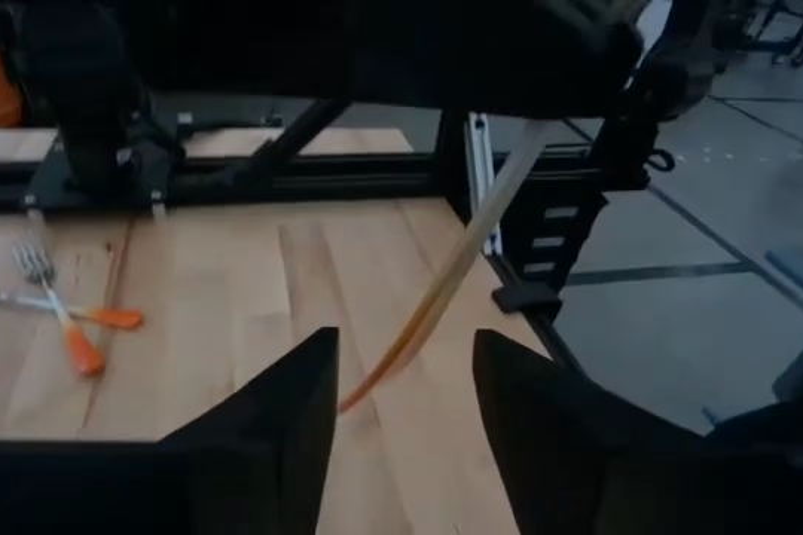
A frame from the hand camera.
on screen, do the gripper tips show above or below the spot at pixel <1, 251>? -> below
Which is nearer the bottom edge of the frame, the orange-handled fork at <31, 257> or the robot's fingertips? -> the robot's fingertips
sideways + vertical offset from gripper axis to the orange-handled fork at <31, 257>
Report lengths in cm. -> left 29.8cm, down 7.1cm
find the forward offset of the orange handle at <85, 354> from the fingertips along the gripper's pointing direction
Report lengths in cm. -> 19.5cm
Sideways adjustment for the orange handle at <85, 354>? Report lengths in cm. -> left 20.9cm
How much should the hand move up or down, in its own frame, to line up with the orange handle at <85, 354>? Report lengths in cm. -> down 11.2cm
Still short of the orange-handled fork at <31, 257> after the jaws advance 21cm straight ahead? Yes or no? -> yes
